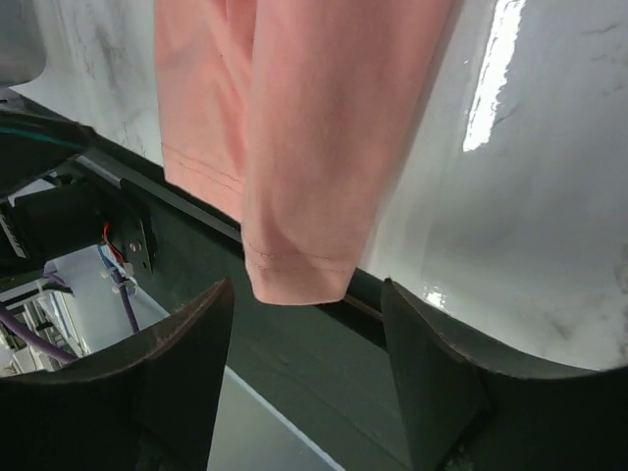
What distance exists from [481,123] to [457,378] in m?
0.08

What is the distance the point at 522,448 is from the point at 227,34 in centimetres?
17.3

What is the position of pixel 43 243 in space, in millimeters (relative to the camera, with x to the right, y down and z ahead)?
(-229, 6, 324)

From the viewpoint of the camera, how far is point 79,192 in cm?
35.0

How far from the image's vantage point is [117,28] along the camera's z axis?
250 mm

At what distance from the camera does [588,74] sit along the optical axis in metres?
0.10

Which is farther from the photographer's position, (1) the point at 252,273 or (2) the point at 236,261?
(2) the point at 236,261

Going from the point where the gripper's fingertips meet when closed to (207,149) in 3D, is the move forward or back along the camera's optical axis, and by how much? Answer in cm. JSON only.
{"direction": "forward", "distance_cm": 5.7}

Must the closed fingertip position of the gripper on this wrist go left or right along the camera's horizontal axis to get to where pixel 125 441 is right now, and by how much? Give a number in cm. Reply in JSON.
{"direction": "left", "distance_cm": 3.0}

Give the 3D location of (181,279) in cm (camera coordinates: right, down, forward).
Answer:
(-10.8, 3.5, 31.4)

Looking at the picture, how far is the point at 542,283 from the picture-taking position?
125 millimetres

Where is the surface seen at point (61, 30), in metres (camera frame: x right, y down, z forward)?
(-0.205, -0.168, 0.310)

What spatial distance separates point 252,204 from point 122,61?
189 millimetres

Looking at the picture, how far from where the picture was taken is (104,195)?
34.7 cm

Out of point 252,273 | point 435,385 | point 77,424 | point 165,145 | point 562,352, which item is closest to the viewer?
point 77,424

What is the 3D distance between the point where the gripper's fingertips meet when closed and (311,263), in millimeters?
16

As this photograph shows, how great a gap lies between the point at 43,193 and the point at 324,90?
0.32 m

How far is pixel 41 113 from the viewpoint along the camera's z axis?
426 millimetres

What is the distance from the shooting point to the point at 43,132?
6.96 inches

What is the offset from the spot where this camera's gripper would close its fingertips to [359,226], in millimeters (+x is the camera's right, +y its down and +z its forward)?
(21, -25, 6)

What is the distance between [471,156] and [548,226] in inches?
1.26

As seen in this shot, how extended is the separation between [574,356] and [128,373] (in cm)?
13.5

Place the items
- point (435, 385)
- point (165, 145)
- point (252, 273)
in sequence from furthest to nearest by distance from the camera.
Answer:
point (165, 145) → point (252, 273) → point (435, 385)

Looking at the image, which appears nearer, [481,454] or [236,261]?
[481,454]

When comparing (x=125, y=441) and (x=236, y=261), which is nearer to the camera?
(x=125, y=441)

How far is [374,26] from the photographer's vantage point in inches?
4.50

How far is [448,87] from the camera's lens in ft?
0.40
